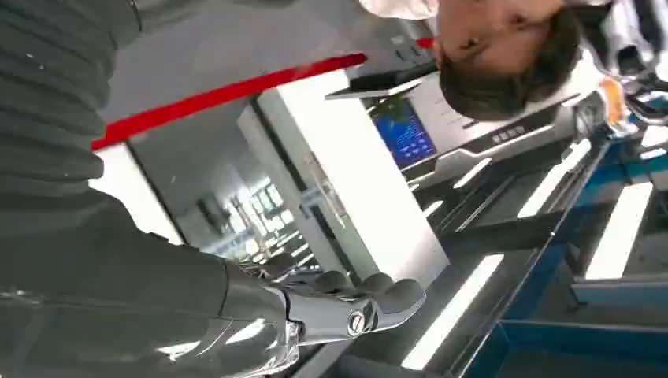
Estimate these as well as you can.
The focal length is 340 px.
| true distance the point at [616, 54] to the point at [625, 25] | 0.10 m. |
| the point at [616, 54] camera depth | 1.30 m. |
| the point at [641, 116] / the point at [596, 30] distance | 0.46 m. |
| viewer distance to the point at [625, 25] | 1.25 m. |
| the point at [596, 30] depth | 1.34 m. |
